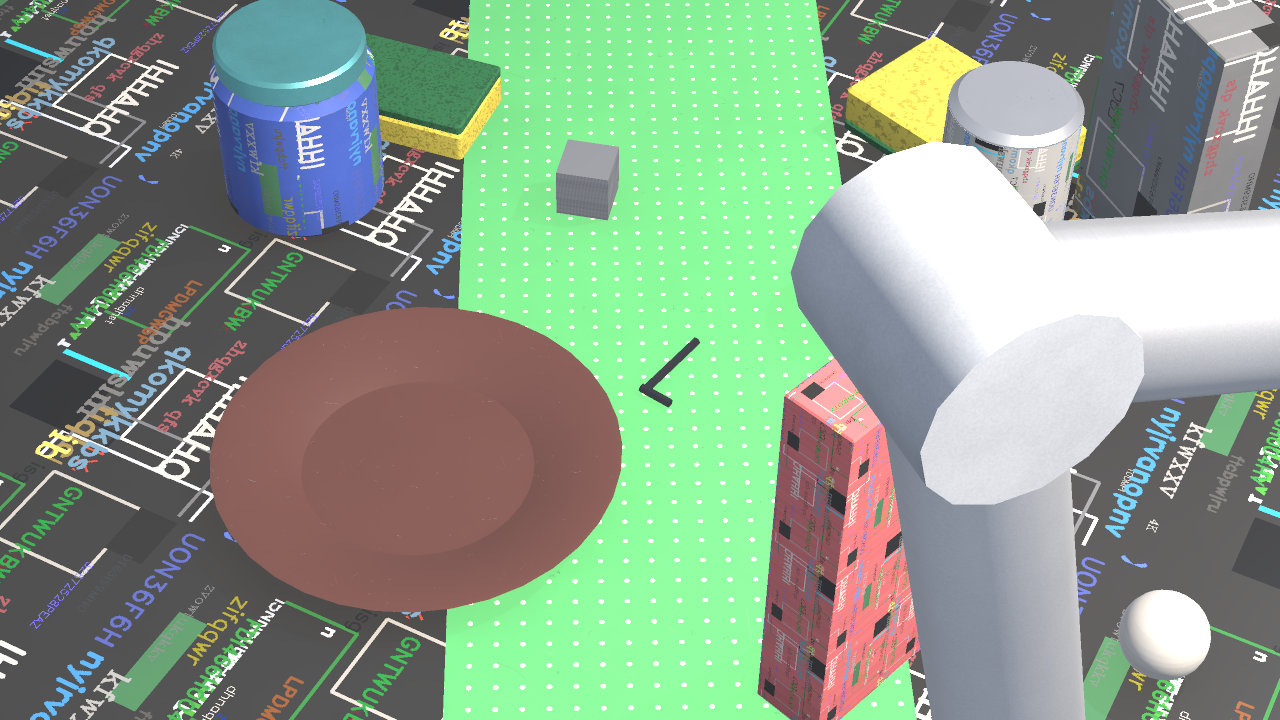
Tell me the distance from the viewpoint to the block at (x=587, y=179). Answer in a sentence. The camera is 120.2 centimeters from the block at (x=587, y=179).
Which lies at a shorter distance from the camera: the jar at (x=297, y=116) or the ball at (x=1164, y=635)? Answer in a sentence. The ball is in front.
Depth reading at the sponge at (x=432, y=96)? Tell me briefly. Depth: 125.2 centimeters.
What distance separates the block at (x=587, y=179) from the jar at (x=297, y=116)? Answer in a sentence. It comes to 15.8 centimeters.
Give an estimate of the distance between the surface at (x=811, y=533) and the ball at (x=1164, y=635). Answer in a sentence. That's roughly 18.7 centimeters.
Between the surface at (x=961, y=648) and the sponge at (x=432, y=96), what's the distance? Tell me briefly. Approximately 66.1 centimeters.
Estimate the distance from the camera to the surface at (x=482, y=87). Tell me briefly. Depth: 125.8 centimeters.
